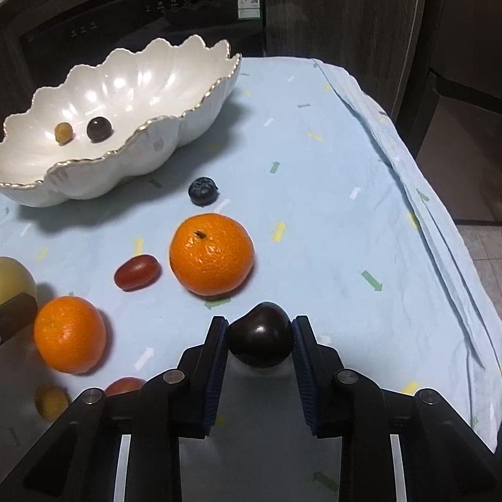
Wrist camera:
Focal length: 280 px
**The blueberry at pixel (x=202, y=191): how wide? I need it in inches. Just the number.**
0.8

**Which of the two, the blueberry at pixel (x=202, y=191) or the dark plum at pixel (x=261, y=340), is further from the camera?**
blueberry

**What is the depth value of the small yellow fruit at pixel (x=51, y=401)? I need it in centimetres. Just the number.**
10.2

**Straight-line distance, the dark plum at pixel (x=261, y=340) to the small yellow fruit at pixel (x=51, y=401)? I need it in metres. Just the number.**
0.123

